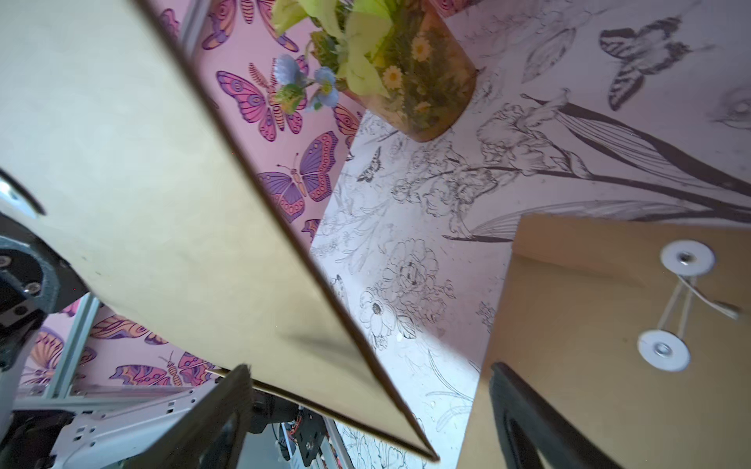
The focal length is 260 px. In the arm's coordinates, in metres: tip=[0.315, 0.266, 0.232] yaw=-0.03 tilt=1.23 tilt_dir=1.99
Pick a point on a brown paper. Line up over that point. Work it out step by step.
Brown paper: pixel (588, 289)
Going straight down, the gripper lands at: (578, 395)
Error right in the image: about 0.035 m
Error up in the image: about 0.074 m
Image right, in the arm's axes = (cos(yaw), sin(yaw)) = (cos(-0.03), sin(-0.03)) = (1.000, -0.030)
Image up, in the arm's axes = (-sin(yaw), cos(yaw)) = (0.030, 1.000)
Move = error right * image right + error up * image up = 0.035 * (1.000, -0.030) + 0.074 * (0.030, 1.000) = (0.037, 0.073) m
Goal = tip + move = (0.315, 0.266) + (0.037, 0.073) = (0.352, 0.339) m
Length of the move = sqrt(0.037^2 + 0.073^2) = 0.082 m
Lined up to begin with (within 0.02 m)? 0.082 >= 0.02, so no
